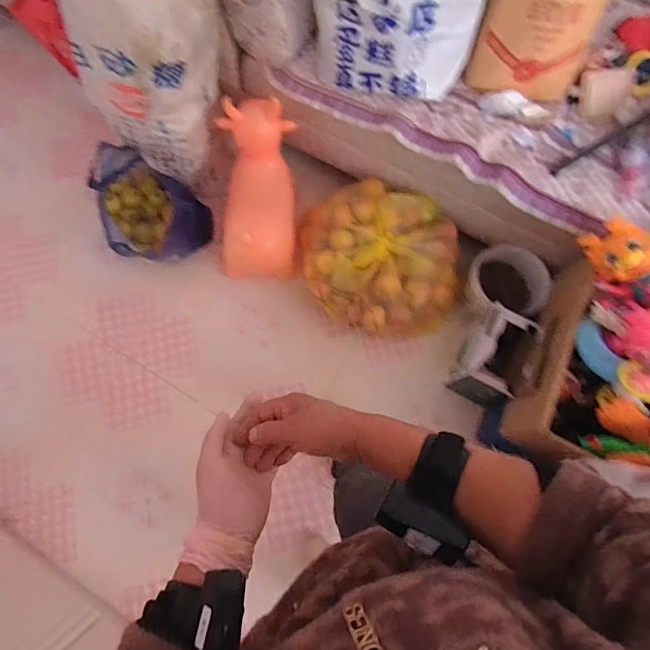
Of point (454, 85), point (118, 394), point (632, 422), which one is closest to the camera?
point (632, 422)

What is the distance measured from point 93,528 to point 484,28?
164.7 cm

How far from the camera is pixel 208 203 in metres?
1.372

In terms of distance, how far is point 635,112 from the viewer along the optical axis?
3.457 feet

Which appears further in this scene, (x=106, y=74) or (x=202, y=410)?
(x=202, y=410)

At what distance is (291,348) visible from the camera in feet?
4.400

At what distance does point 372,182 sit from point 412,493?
1.031m

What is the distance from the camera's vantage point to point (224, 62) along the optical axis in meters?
1.130

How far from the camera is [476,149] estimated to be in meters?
1.040

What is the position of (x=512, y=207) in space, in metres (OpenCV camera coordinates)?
(0.494, -0.317, 1.110)

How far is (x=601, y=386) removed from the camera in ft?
3.131

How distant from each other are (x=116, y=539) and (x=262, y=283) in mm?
801

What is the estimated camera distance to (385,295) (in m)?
1.203

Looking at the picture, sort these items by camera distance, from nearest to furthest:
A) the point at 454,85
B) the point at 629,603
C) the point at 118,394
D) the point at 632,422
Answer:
1. the point at 629,603
2. the point at 632,422
3. the point at 454,85
4. the point at 118,394

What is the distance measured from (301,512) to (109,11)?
1.297 meters

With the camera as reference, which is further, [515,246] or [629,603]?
[515,246]

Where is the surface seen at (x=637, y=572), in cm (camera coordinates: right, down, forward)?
(18.3, 14.4, 27.3)

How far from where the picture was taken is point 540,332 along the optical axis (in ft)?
3.670

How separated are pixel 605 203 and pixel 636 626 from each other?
1.065 m

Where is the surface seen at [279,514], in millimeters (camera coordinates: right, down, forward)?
(-127, 509, 1185)

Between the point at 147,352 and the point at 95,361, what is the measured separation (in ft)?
0.501

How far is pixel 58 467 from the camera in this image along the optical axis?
1154mm

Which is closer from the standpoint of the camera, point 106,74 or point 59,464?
point 106,74
